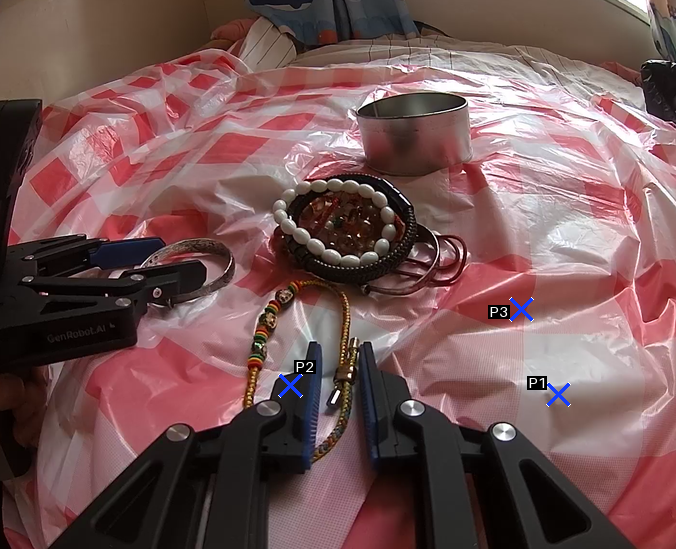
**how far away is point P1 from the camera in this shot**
77mm

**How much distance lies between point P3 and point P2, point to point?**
99mm

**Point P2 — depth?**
93mm

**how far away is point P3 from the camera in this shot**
110mm

